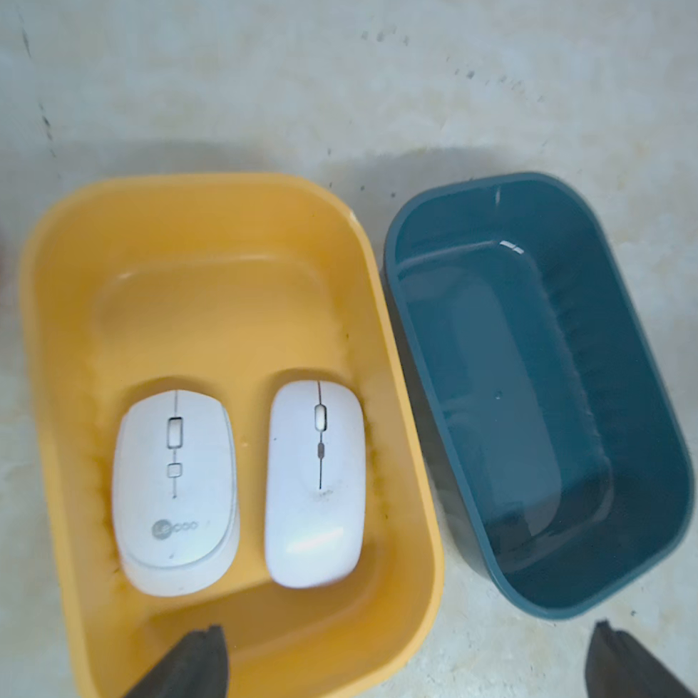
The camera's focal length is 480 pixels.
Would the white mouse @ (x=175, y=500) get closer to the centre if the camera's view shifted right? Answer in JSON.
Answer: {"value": "no"}
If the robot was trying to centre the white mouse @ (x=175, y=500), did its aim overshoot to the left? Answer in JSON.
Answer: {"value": "no"}
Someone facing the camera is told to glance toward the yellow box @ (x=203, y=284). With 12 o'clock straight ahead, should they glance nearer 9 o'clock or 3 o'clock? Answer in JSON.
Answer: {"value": "3 o'clock"}
